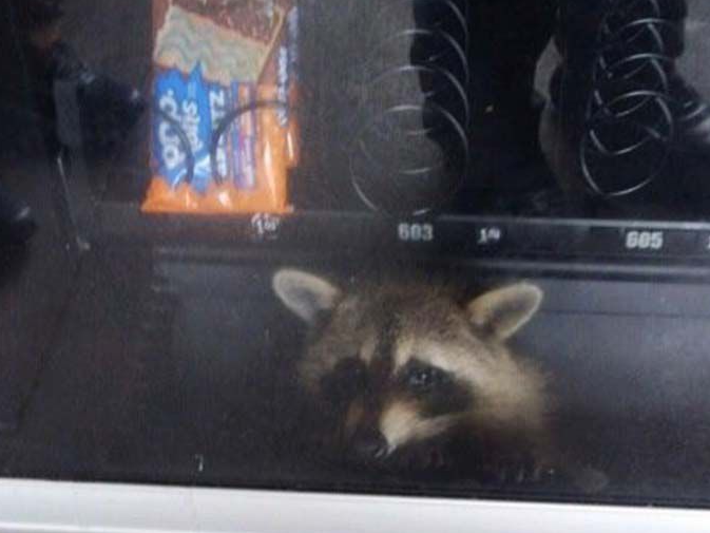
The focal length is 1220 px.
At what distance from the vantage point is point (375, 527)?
0.73 m

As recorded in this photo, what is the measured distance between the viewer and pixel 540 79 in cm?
62

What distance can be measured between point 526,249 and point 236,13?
20 cm

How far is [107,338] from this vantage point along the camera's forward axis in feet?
2.34

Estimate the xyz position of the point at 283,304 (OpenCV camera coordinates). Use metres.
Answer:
(-0.04, 0.02, 0.70)

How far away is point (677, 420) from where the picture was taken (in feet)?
2.33

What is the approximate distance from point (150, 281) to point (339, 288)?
0.11m

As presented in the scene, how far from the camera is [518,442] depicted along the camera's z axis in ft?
2.36

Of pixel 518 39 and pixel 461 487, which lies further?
pixel 461 487

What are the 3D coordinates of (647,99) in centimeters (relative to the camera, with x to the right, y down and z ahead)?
(15, -9, 63)

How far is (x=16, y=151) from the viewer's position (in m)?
0.65

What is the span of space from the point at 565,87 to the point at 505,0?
59mm

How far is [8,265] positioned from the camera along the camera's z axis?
0.68 m

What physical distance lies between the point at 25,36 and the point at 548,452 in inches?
14.7

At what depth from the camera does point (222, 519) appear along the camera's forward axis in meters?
0.74

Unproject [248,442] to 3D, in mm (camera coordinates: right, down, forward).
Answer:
(-63, 105, 730)

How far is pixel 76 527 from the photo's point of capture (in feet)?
2.47

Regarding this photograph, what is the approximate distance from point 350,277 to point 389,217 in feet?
0.14

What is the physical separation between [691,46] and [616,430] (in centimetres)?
23

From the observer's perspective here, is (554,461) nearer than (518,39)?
No

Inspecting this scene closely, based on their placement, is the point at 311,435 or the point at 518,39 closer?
the point at 518,39
